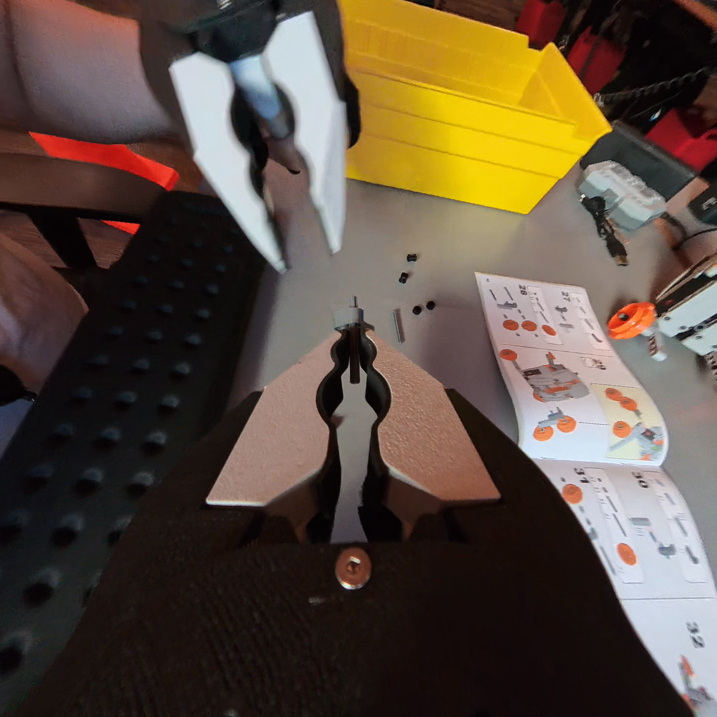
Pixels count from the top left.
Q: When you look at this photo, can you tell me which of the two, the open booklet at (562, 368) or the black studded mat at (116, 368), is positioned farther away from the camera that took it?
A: the open booklet
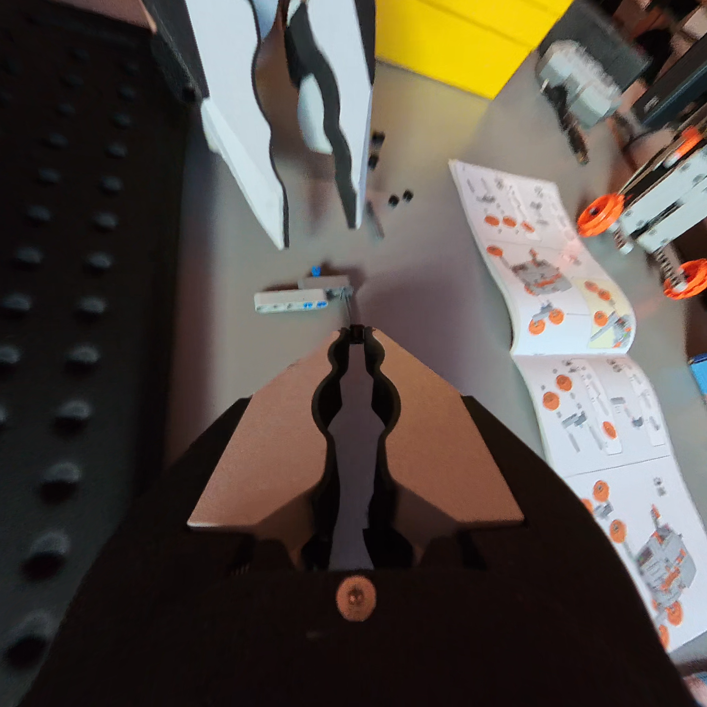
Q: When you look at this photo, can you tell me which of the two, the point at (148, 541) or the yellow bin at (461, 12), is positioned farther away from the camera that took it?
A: the yellow bin at (461, 12)
